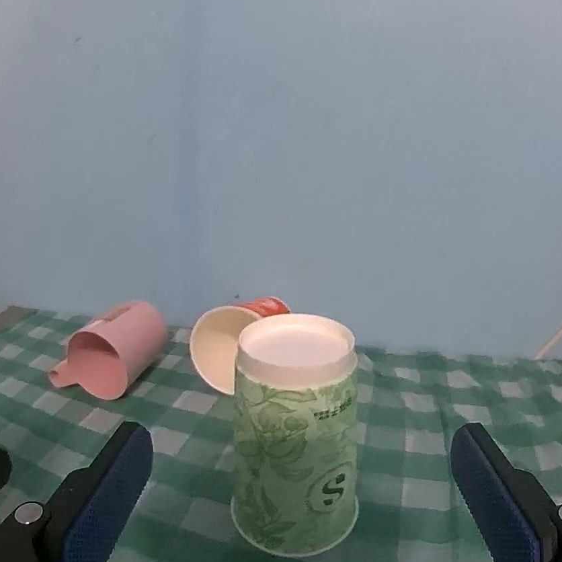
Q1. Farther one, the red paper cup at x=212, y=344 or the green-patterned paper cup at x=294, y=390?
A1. the red paper cup

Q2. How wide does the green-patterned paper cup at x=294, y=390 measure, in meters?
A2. ~0.063m

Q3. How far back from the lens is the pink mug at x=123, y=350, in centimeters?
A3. ~34.4cm

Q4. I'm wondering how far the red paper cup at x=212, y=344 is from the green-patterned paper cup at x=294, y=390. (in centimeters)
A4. ~22.9cm

